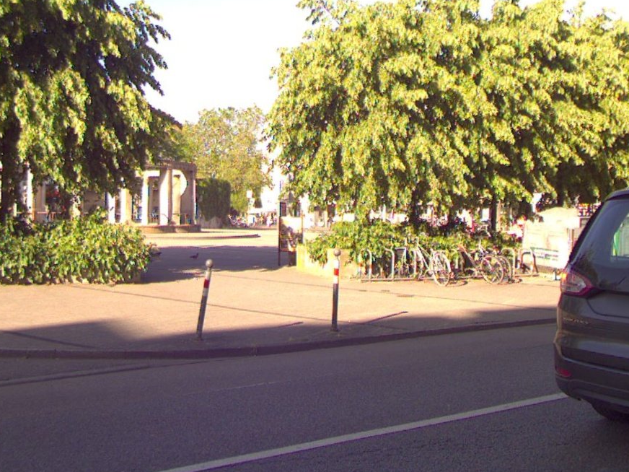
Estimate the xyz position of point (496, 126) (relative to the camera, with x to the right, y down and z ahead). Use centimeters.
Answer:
(401, -235, 1627)

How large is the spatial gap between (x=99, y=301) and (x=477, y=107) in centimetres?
951

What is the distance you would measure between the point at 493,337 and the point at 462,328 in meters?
1.10

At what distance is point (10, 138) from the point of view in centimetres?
1336

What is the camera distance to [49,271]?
44.5 feet

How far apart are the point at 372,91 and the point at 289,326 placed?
8264 mm

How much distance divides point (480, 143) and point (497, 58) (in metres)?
2.09

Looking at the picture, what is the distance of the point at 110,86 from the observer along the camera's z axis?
44.2 feet

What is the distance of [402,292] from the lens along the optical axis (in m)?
13.3

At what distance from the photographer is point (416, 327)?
10.1 m

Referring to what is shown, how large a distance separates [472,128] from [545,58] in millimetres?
3381

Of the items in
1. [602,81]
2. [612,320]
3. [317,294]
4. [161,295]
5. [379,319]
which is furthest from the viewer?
[602,81]

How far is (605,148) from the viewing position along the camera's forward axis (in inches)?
777

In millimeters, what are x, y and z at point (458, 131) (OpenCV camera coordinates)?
(3316, -2357, 17008)

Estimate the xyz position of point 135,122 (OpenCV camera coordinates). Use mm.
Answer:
(-3637, -2210, 14030)

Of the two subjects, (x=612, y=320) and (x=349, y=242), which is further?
(x=349, y=242)

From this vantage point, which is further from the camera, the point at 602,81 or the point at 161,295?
the point at 602,81

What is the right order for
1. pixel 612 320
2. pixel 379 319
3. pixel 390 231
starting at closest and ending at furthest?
pixel 612 320, pixel 379 319, pixel 390 231

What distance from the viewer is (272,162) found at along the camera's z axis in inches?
684

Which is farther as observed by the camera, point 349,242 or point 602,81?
point 602,81

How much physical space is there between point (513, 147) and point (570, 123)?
58.7 inches

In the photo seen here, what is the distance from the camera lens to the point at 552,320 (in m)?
4.80

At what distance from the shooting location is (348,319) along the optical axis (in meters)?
10.3
